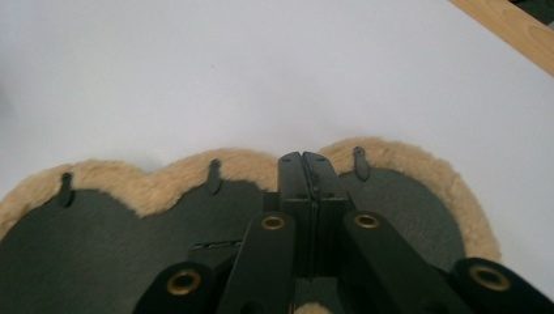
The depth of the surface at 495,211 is 19.3 cm.
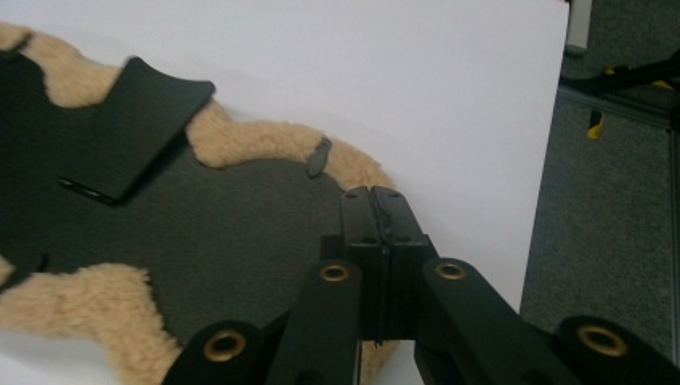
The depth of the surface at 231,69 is 22.5 cm.
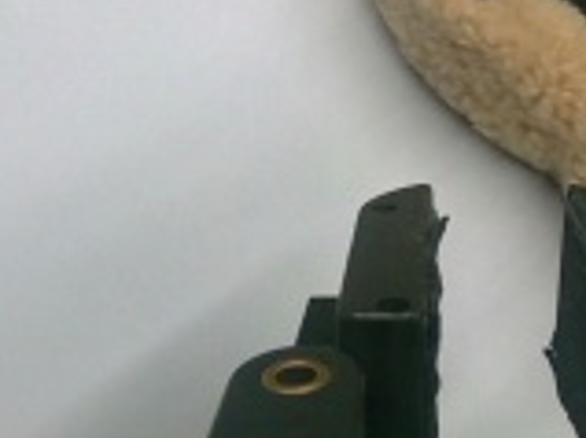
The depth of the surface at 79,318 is 15.0 cm.
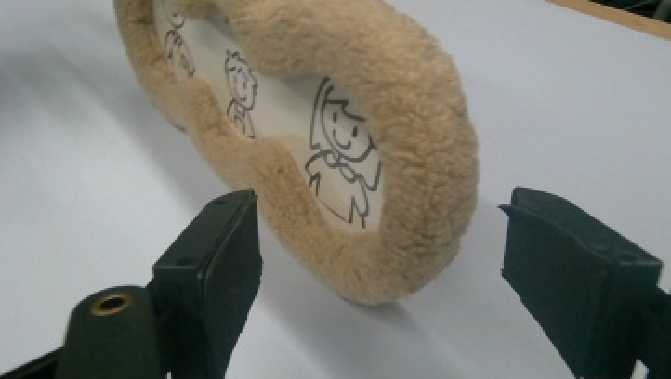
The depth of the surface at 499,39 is 35.4 cm.
